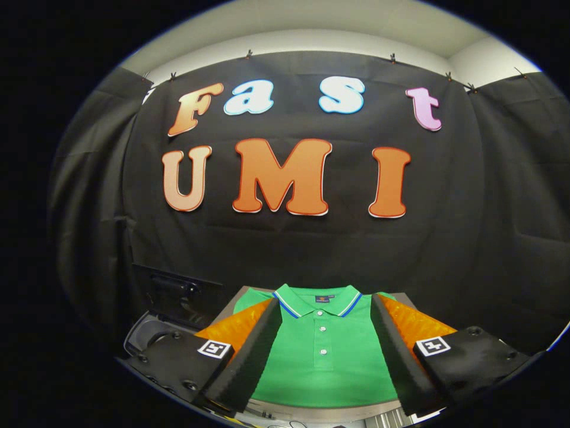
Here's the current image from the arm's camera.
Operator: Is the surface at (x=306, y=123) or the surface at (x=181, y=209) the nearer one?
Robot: The surface at (x=306, y=123) is closer.
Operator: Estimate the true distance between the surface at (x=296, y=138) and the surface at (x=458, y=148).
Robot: 0.797 m or so.
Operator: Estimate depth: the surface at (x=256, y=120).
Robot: Its depth is about 0.738 m.
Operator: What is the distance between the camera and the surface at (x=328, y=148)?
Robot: That's 0.698 m.
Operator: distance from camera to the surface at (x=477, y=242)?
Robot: The camera is 0.574 m from the surface at (x=477, y=242).
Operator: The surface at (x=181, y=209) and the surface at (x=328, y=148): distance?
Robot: Roughly 0.735 m.
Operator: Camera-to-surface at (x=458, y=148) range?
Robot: Roughly 0.587 m.
